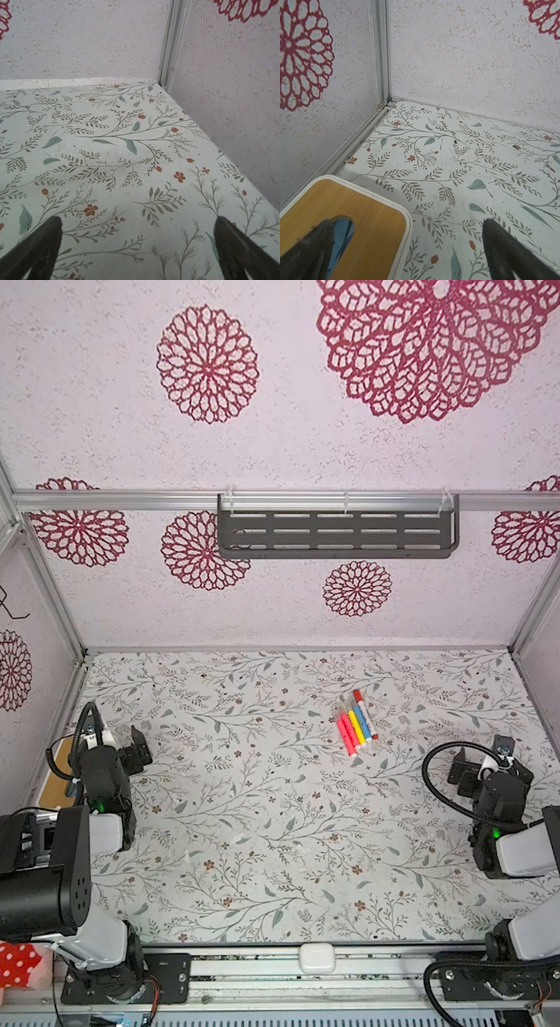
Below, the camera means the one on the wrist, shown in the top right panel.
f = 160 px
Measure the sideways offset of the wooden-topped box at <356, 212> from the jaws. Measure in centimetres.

It comes to 5.1 centimetres left.

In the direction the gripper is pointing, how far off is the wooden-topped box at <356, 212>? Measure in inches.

About 1.9 inches, forward only.

